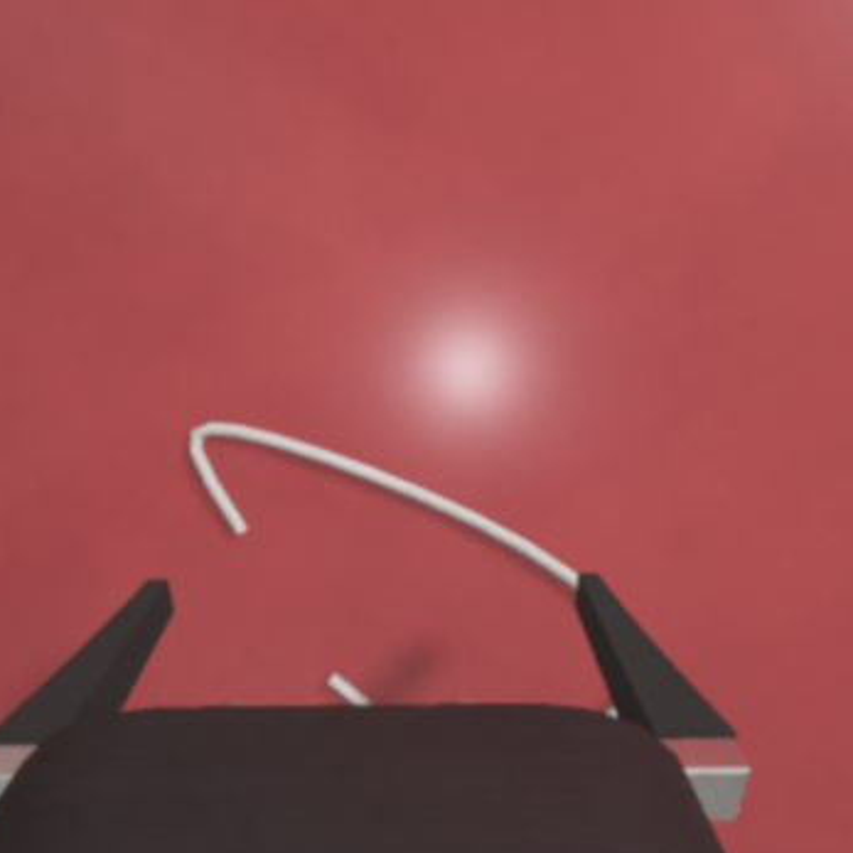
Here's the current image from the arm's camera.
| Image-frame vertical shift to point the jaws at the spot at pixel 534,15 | up |
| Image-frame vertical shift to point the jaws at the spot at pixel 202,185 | up |
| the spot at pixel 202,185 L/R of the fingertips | left |
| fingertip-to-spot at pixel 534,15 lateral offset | right by 4.2 centimeters |
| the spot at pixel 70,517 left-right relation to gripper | left |
